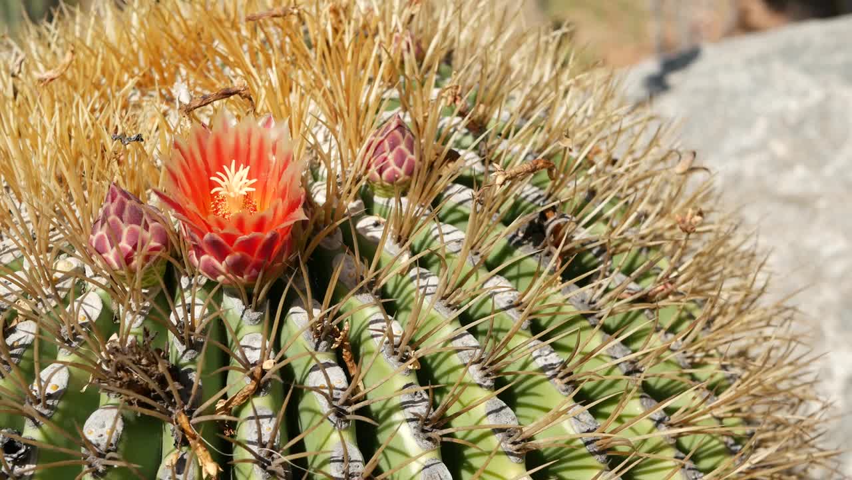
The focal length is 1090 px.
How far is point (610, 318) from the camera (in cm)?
37.4
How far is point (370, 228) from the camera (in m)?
0.35
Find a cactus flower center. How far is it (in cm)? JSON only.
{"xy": [233, 191], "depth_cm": 32.3}
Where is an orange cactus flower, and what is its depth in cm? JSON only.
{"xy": [235, 197], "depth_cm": 32.5}
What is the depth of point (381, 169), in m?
0.36
